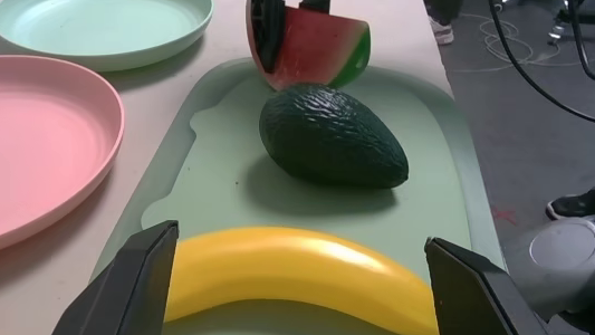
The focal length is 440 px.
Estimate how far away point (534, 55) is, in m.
2.149
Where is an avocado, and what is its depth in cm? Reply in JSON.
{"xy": [322, 135], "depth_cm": 24.4}
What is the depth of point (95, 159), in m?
0.276
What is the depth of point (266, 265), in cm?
18.8
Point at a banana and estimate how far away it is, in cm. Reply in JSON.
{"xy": [245, 264], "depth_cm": 18.8}
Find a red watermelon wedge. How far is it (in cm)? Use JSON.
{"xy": [326, 47], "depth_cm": 32.5}
